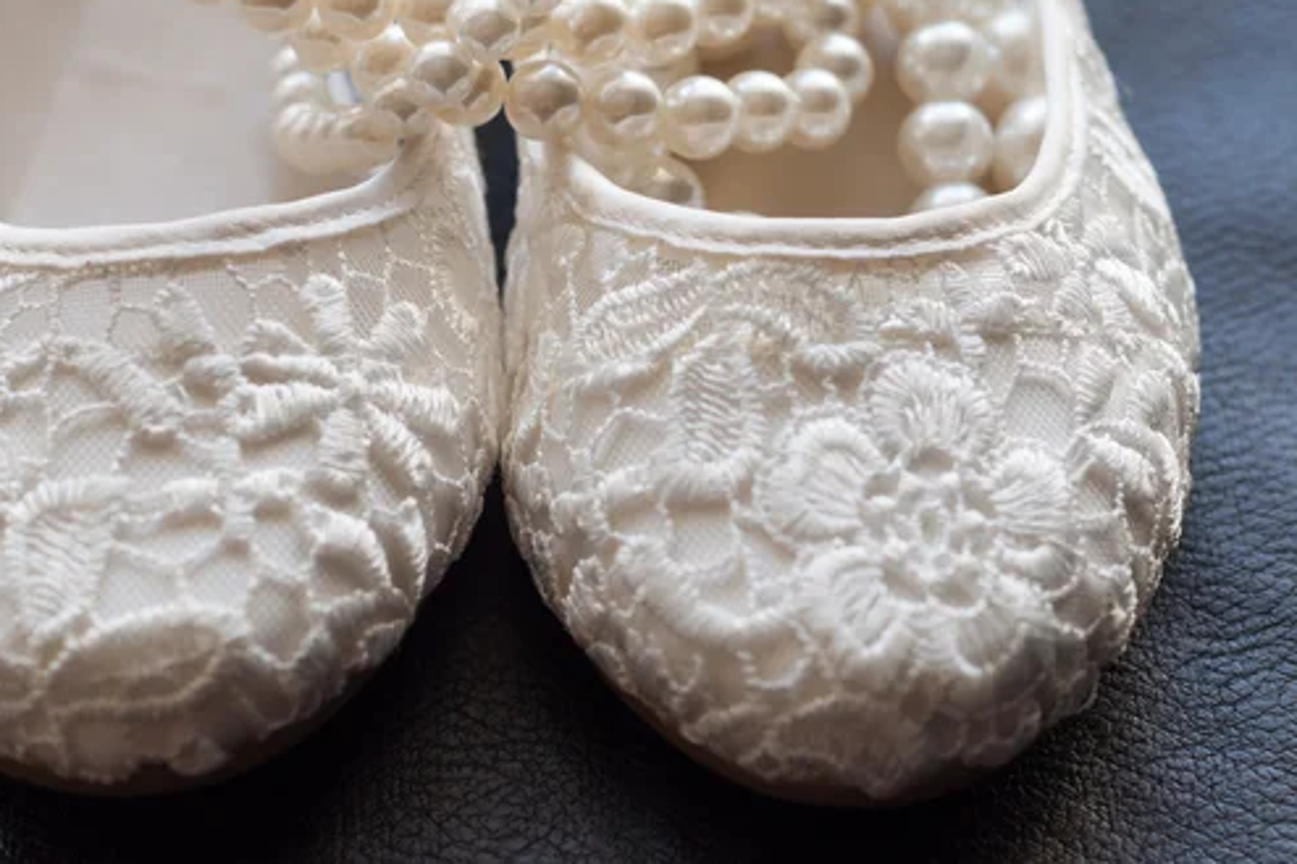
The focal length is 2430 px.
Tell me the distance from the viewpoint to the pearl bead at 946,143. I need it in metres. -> 0.293 m
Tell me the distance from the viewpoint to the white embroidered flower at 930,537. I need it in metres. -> 0.240 m
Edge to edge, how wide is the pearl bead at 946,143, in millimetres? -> 12 mm
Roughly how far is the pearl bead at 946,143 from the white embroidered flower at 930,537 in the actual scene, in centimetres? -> 6.9 cm
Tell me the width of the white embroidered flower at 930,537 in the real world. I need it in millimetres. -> 32 mm
